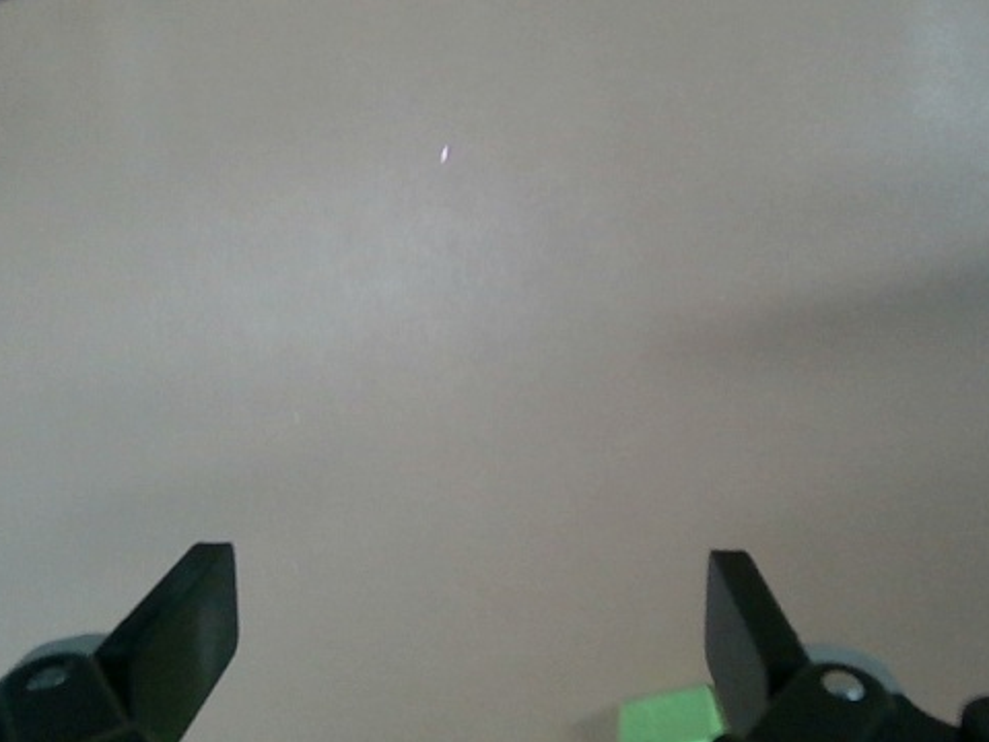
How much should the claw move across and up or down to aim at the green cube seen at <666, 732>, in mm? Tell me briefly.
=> It needs 98 mm to the right and 238 mm down.
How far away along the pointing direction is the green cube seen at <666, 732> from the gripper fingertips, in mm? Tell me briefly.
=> 304 mm ahead.
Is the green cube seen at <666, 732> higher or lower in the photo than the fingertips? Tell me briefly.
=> In the photo, the green cube seen at <666, 732> appears lower than the fingertips.
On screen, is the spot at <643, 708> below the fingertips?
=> Yes.
